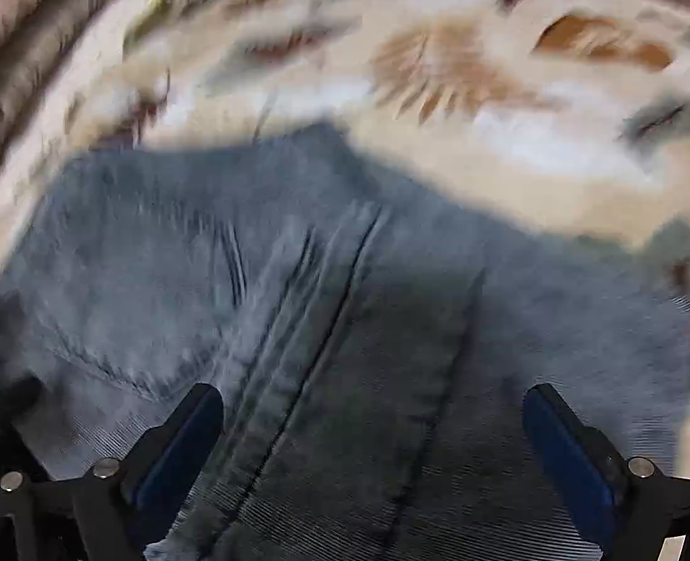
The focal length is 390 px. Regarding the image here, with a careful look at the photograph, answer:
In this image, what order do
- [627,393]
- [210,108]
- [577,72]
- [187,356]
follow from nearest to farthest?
[627,393] < [187,356] < [577,72] < [210,108]

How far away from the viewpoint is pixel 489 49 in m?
0.275

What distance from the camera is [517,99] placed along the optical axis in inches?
9.30

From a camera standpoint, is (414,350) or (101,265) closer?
(414,350)

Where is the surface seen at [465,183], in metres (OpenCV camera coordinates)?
(0.069, -0.056, 0.210)

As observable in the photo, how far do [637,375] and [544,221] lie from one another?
96 millimetres

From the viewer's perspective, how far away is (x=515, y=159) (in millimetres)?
210

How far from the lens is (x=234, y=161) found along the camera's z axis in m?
0.234

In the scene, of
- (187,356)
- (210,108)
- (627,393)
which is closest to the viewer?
(627,393)

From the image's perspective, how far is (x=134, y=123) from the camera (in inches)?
12.97

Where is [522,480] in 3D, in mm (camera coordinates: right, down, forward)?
(65, 75, 119)

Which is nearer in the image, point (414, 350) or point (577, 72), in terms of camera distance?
point (414, 350)

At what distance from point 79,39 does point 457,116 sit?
0.556 metres

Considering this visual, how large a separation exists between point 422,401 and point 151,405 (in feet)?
0.428

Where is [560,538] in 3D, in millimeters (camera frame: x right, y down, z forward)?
(77, 96, 102)

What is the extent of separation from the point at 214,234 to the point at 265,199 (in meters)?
0.035

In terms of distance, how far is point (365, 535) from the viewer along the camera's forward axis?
0.120 m

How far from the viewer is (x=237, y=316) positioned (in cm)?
18.3

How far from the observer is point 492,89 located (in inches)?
9.71

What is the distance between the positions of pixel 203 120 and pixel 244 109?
4.3cm

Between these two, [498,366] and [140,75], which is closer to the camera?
[498,366]

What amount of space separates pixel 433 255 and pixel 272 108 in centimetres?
20.2

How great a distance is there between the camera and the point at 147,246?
21.0 centimetres
